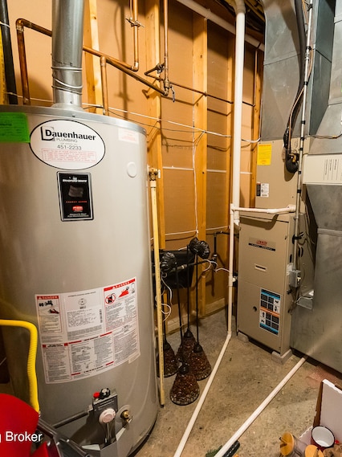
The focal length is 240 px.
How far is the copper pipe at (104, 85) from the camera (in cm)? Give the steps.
Edge pixels: (102, 56), (106, 115)
True span ≈ 35.9 cm
Span in the image = √((106 − 102)² + (115 − 56)²) = 59 px
Depth = focal length × true span ÷ span in the image = 240 × 35.9 ÷ 59 = 146.0 cm
